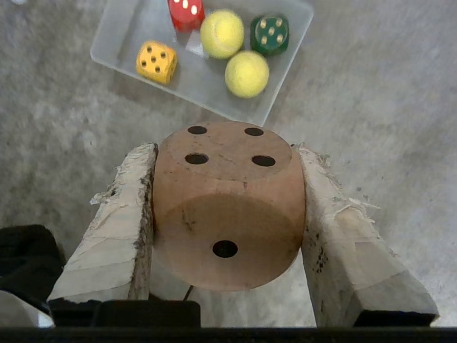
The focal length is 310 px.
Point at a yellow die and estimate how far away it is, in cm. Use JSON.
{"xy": [156, 56], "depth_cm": 43.9}
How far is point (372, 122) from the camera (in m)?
0.486
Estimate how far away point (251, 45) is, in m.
0.448
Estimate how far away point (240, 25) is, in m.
0.430
